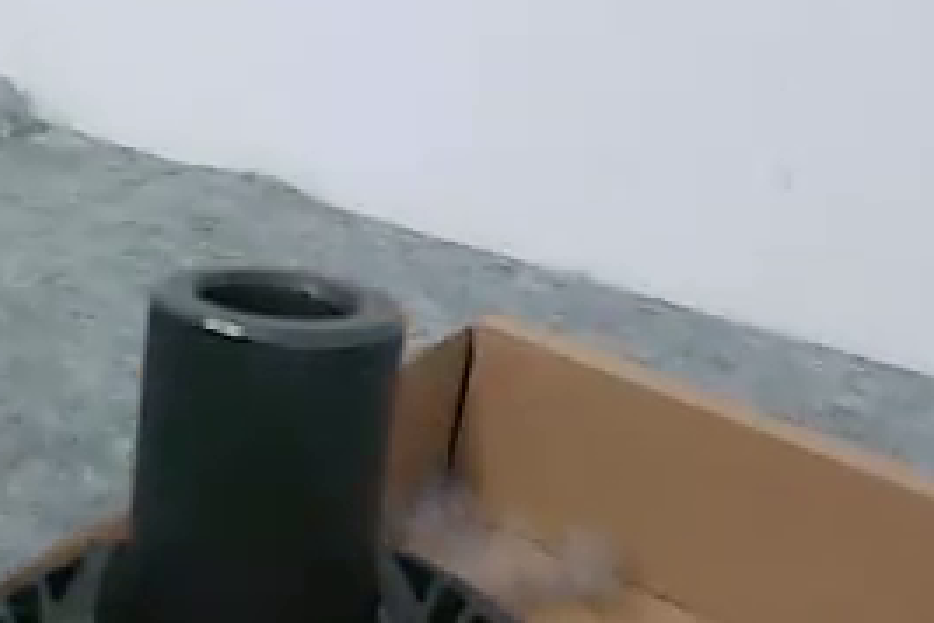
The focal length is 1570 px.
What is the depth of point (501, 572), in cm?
30.0
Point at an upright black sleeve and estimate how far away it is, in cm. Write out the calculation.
Position in the image: (264, 474)
Edge pixels: (128, 522), (379, 541)
Apparent span = √((379 − 128)² + (541 − 522)²) = 252 px
True span ≈ 1.8 cm
Depth = focal length × true span ÷ apparent span = 1570 × 1.8 ÷ 252 = 11.2 cm
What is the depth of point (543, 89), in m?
0.468
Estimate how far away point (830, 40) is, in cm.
42.2
